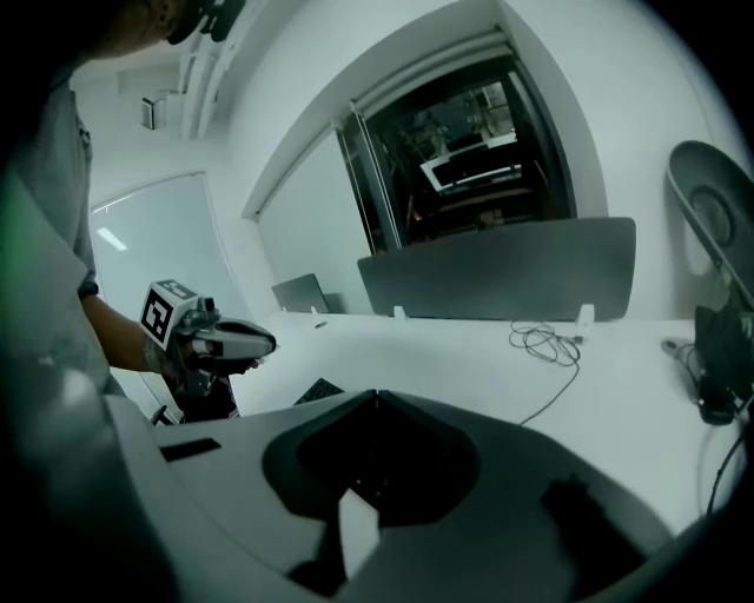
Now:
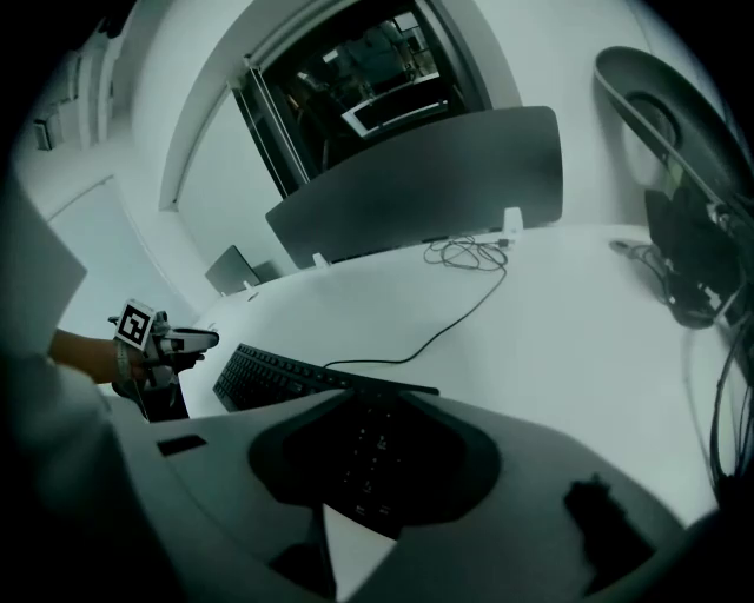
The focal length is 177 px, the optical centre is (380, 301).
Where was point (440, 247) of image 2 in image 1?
[523, 332]
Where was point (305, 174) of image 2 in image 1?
[394, 225]
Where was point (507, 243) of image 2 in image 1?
[581, 339]
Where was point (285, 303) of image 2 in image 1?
[362, 347]
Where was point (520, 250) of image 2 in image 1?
[591, 347]
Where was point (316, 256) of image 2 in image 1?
[397, 308]
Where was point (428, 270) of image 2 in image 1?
[511, 353]
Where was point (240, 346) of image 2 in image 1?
[321, 381]
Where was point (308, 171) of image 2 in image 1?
[396, 221]
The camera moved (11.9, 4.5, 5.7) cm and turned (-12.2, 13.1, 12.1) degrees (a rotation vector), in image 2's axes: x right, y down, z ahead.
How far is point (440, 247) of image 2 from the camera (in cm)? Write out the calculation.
Same point in image 1: (523, 332)
Lens distortion: too large to triangulate
Depth ≈ 39.9 cm
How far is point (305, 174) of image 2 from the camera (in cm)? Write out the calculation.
Same point in image 1: (394, 225)
Lens distortion: too large to triangulate
Depth ≈ 60.7 cm
